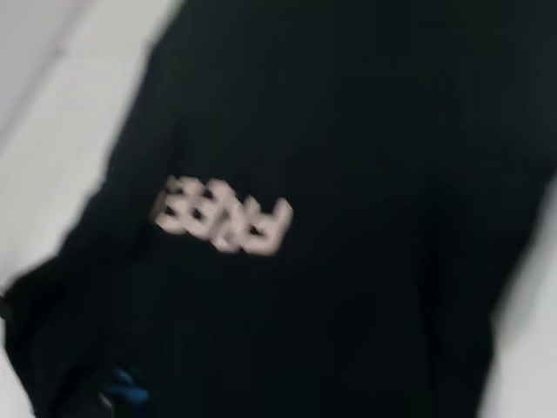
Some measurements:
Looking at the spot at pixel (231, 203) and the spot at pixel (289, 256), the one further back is the spot at pixel (231, 203).
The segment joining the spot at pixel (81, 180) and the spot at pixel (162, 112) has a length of 134 mm.
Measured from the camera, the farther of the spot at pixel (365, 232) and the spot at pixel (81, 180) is the spot at pixel (81, 180).
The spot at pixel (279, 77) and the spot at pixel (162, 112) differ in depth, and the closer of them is the spot at pixel (279, 77).
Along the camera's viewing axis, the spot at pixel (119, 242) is 530 mm out.
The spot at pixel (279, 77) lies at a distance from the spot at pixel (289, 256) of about 206 mm.
